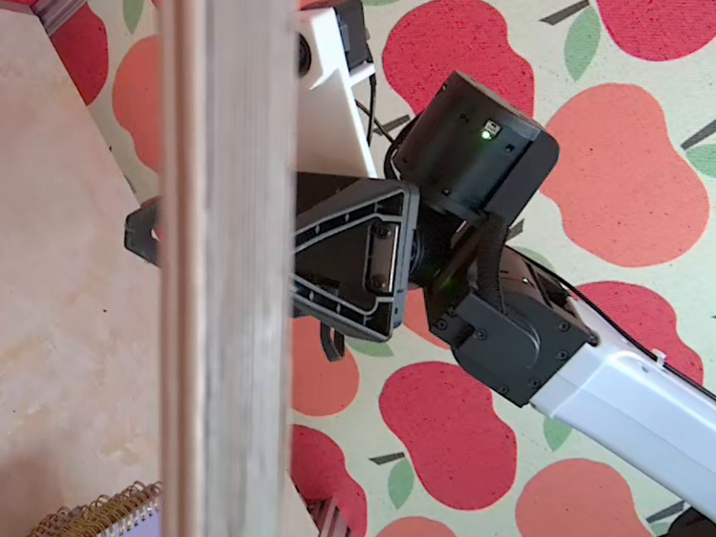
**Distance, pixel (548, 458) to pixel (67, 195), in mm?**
622 millimetres

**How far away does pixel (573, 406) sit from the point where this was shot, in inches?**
14.5 inches

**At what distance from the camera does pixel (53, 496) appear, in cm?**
44.8 centimetres

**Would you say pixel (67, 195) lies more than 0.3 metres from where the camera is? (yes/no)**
yes

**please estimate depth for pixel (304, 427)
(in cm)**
87.8 centimetres

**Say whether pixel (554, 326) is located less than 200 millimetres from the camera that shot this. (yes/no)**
no

